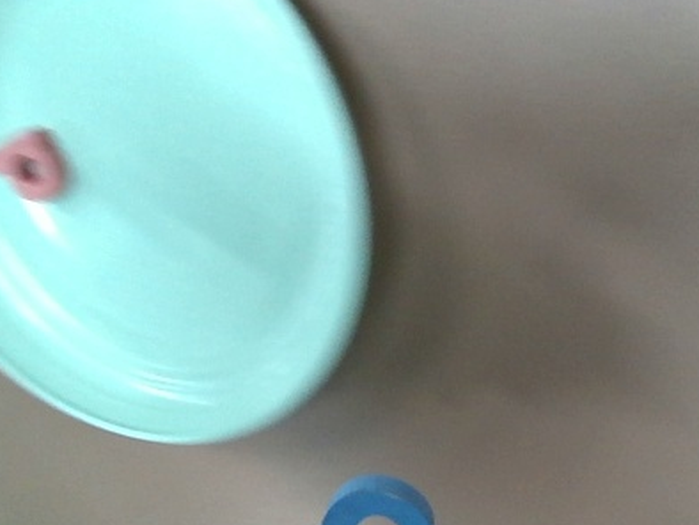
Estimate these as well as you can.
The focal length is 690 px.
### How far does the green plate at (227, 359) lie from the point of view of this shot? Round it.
11 inches

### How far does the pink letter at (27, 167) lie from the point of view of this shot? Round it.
11 inches

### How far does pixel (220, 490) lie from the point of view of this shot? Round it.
12 inches

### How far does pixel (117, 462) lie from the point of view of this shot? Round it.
13 inches

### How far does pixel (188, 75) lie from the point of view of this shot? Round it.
9 inches

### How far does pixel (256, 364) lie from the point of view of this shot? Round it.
10 inches

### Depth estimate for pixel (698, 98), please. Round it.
7 inches

